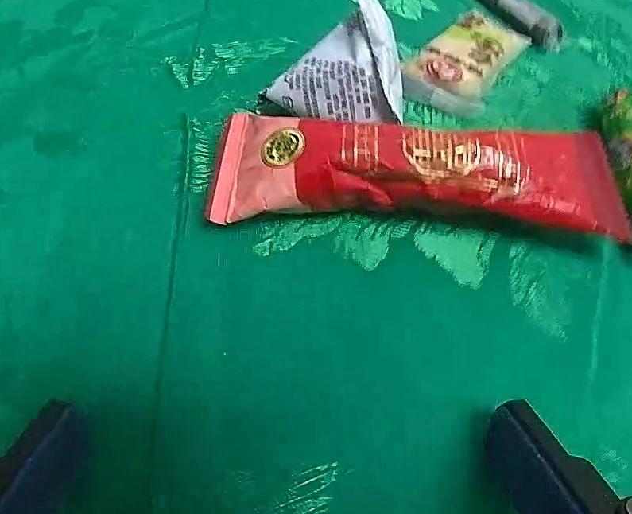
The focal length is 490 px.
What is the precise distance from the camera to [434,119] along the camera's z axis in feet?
0.632

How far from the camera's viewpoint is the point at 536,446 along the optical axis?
91 mm

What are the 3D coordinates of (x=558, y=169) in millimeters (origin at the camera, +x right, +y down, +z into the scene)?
(80, -29, 145)

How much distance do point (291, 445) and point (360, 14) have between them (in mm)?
138

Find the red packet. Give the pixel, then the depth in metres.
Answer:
(415,181), 0.138 metres

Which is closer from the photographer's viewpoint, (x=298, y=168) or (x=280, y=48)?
(x=298, y=168)

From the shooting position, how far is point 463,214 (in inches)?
6.33

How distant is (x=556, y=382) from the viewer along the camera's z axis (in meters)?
0.126

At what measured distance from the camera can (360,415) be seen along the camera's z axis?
0.387 feet

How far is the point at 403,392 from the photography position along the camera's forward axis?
122 mm

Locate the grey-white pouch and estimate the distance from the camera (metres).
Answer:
(343, 77), 0.162 metres

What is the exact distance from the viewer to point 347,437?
0.115m

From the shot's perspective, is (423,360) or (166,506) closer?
(166,506)

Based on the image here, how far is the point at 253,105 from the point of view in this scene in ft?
0.625

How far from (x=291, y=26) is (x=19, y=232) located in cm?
16.9

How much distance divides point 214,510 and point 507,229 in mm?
126

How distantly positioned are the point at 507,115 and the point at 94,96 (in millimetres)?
183

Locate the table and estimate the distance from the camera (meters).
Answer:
(89,276), 0.137 meters

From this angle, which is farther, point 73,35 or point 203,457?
point 73,35

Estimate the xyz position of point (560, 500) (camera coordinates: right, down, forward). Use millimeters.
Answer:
(46, 45, 75)
